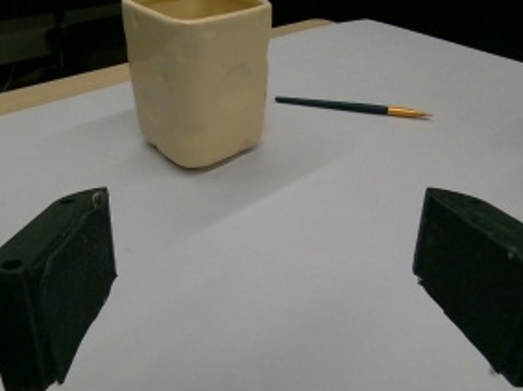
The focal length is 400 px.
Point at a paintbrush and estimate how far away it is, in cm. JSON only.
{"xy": [352, 107], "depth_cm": 39.7}
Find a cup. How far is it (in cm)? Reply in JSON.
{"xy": [196, 72], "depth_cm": 25.4}
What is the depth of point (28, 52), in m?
1.51
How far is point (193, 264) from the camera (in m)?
0.24
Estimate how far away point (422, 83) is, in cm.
45.9
